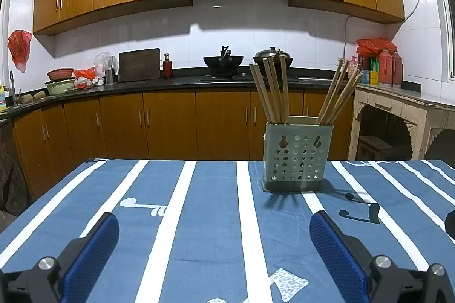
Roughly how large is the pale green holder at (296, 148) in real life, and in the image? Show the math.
Physical size ≈ 15.7 cm
Opposite edges: (295, 192), (299, 116)
Apparent size = sqrt((299 - 295)^2 + (192 - 116)^2) = 76 px
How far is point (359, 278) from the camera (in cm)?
6.1
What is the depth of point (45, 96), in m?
1.858
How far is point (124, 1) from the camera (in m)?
1.490
